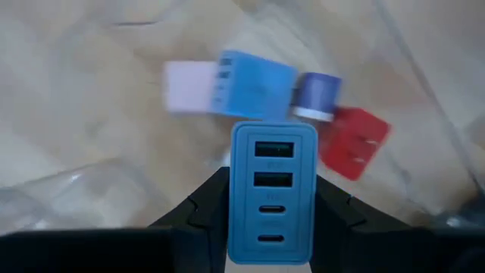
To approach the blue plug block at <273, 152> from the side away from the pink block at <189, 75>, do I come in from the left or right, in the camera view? right
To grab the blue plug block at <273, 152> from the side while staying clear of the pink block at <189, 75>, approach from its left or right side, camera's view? right
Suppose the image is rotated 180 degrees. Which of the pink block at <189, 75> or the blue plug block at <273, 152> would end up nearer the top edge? the blue plug block
